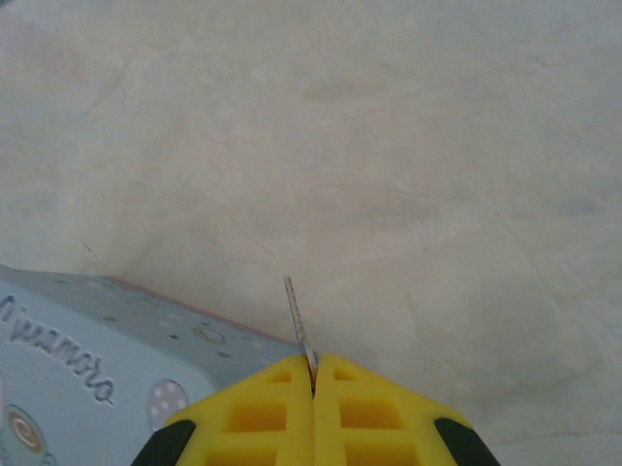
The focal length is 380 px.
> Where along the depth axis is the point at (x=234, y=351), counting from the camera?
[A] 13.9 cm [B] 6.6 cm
[A]
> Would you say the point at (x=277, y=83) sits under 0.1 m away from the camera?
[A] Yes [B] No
[B]
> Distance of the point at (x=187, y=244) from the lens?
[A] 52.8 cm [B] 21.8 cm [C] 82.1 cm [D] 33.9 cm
[B]
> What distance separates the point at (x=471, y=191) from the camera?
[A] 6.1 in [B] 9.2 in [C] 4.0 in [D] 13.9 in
[A]
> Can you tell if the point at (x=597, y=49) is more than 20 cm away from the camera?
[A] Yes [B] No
[B]
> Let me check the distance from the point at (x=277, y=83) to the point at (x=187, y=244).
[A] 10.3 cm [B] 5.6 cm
[A]
